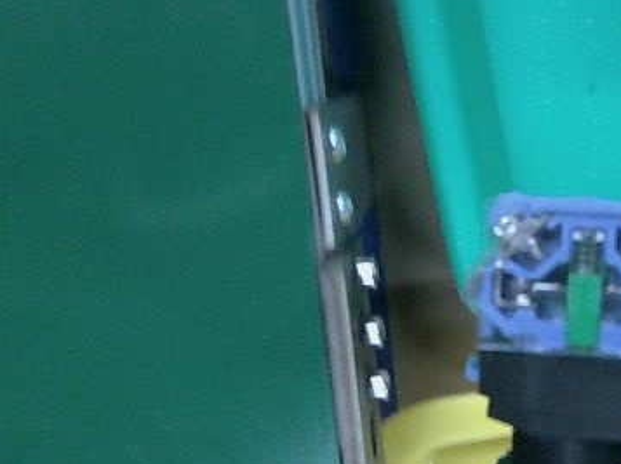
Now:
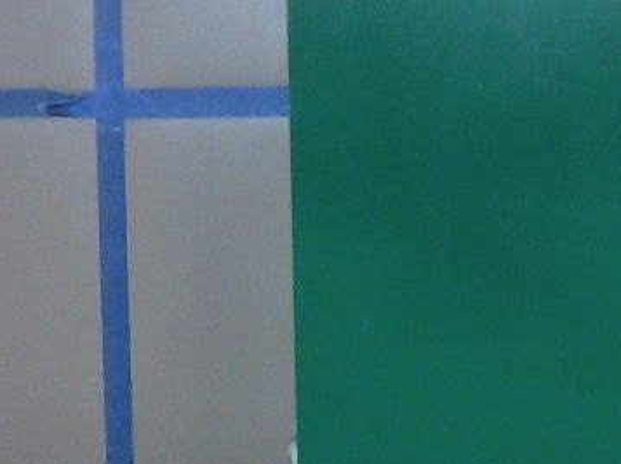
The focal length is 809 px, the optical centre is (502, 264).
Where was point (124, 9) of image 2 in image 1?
out of view
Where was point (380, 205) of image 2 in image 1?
out of view
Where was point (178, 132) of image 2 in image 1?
out of view
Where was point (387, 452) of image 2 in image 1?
out of view
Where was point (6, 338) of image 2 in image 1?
out of view
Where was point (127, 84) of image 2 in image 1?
out of view
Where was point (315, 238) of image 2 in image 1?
out of view
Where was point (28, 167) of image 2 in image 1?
out of view
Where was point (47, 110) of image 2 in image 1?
out of view
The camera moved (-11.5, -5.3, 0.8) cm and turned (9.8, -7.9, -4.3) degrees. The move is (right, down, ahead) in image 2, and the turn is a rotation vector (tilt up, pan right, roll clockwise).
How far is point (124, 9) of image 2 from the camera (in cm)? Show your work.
In image 1: out of view, so can't triangulate
Estimated depth ≈ 26.6 cm
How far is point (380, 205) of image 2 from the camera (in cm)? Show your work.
In image 1: out of view, so can't triangulate
Estimated depth ≈ 18.9 cm
